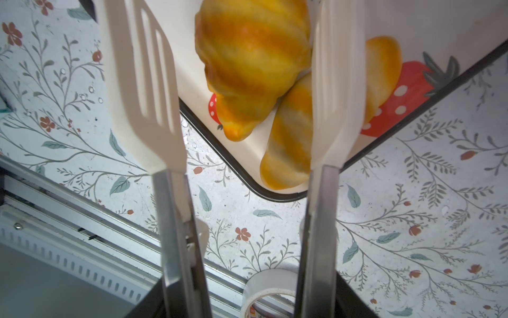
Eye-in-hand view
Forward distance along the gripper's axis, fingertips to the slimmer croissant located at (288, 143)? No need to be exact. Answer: roughly 2in
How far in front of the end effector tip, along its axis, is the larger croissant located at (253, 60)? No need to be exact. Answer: roughly 2in
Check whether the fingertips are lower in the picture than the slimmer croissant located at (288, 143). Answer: yes
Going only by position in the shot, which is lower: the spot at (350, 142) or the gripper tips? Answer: the gripper tips
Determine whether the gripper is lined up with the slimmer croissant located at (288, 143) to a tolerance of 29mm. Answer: no
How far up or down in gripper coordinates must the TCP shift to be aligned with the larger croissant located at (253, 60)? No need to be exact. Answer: up 3in
